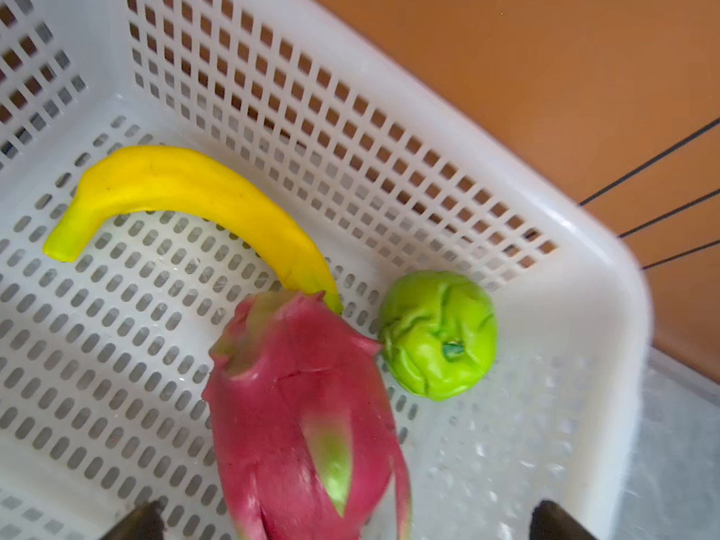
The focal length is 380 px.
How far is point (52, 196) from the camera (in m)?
0.217
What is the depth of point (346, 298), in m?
0.250
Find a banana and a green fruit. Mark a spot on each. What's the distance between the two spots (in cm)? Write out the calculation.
Banana: at (151, 177), depth: about 20.4 cm
Green fruit: at (438, 325), depth: about 19.1 cm
Offset across the image: about 16.7 cm
Depth offset = 20.4 - 19.1 = 1.3 cm
Total distance = sqrt(offset across the image^2 + depth offset^2) = sqrt(16.7^2 + 1.3^2) = 16.8 cm
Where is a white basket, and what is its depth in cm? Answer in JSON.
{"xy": [11, 411], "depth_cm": 19.2}
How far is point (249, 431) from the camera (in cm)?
14.8
